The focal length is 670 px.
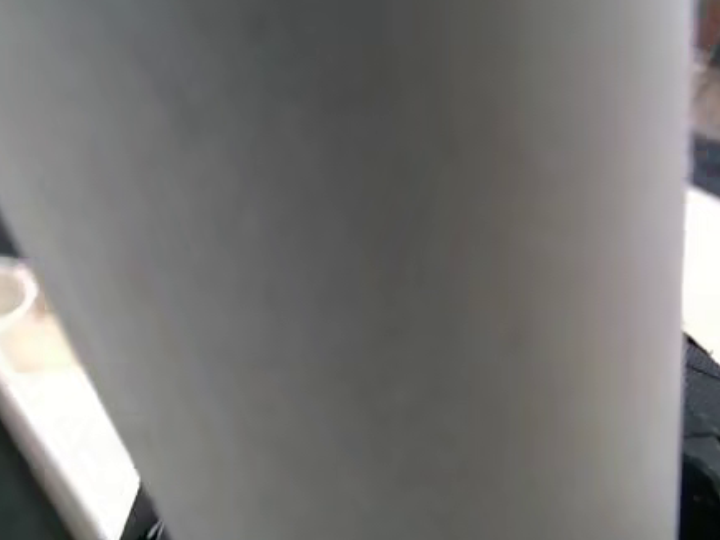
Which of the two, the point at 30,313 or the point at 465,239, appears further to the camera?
the point at 30,313

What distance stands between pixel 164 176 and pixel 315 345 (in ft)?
0.06

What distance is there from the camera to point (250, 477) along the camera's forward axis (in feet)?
0.20

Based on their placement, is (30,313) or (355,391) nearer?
(355,391)

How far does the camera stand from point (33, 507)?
24.2 centimetres

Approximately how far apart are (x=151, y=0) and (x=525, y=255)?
0.106 ft

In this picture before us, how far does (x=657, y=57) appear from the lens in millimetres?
50

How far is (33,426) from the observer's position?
25.4cm

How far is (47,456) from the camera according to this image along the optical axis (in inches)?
9.74

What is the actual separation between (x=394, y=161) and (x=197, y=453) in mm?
33

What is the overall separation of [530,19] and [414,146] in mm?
12

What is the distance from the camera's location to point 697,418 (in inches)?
2.80

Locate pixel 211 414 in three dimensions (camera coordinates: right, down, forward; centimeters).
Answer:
(-1.3, 1.2, 5.8)

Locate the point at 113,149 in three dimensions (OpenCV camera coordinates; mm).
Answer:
(-18, -9, 47)

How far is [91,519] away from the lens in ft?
0.77

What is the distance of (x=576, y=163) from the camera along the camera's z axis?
50 millimetres

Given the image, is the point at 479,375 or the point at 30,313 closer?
the point at 479,375

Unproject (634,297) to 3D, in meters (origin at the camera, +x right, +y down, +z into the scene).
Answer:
(0.023, 0.002, 0.057)

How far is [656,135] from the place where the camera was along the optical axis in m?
0.05

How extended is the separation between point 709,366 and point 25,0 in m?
0.08
